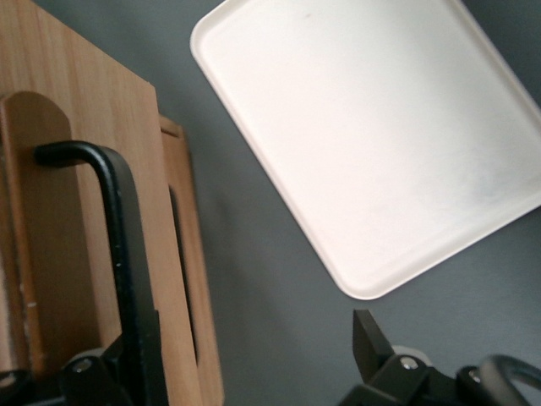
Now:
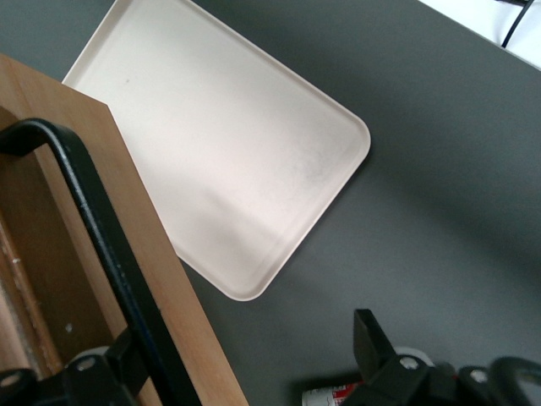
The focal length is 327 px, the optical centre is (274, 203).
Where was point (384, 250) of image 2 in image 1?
[529, 302]
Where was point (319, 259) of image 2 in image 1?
[452, 284]
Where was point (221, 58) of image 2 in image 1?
[427, 29]
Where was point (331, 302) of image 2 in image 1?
[446, 333]
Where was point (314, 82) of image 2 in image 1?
[525, 92]
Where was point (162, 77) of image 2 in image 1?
[351, 26]
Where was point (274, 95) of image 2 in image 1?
[471, 90]
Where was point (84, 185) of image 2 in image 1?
moved
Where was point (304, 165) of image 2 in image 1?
[475, 179]
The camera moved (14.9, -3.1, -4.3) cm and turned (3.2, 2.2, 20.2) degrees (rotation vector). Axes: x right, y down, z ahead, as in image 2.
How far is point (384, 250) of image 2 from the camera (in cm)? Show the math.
Same point in image 1: (529, 302)
Lens distortion: small
With the camera's turn undone = (529, 302) rotated by (-3.2, -2.2, -20.2) degrees = (533, 228)
Disparity in x = 533 - 384 = 149 px
Pixels from centre = 533 - 274 = 259 px
Depth = (focal length * move right - pixels from centre * move ahead) / disparity = (327 * 14.9 - 259 * (-4.3)) / 149 = (4872.3 - (-1113.7)) / 149 = 5986 / 149 = 40.2 cm
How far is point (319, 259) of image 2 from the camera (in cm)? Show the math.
Same point in image 1: (452, 284)
Lens distortion: small
With the camera's turn undone = (452, 284) rotated by (-3.2, -2.2, -20.2) degrees = (458, 237)
Disparity in x = 458 - 319 = 139 px
Pixels from centre = 458 - 274 = 184 px
Depth = (focal length * move right - pixels from centre * move ahead) / disparity = (327 * 14.9 - 184 * (-4.3)) / 139 = (4872.3 - (-791.2)) / 139 = 5663.5 / 139 = 40.7 cm
